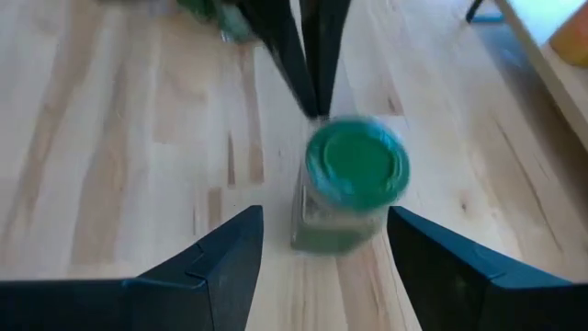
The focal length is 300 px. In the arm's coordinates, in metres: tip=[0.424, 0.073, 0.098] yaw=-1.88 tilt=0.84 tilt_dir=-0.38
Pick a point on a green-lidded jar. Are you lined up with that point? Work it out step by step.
Green-lidded jar: at (354, 169)
Where the gripper would land if lowered straight down: (302, 266)
Offset right in the image ≈ 0.011 m
Offset up in the image ≈ 0.021 m
Image right, in the arm's axes = (cos(yaw), sin(yaw)) = (cos(-1.88), sin(-1.88)) = (-0.304, -0.953)
Image up, in the arm's axes = (-sin(yaw), cos(yaw)) = (0.953, -0.304)
Move = offset right · image right + offset up · image up = 0.011 · (-0.304, -0.953) + 0.021 · (0.953, -0.304) = (0.017, -0.017) m
Goal = tip + move = (0.424, 0.073) + (0.017, -0.017) = (0.441, 0.056) m
Distance to move = √(0.017² + (-0.017)²) = 0.024 m
Lined up (within 0.02 m)? 0.024 ≥ 0.02, so no
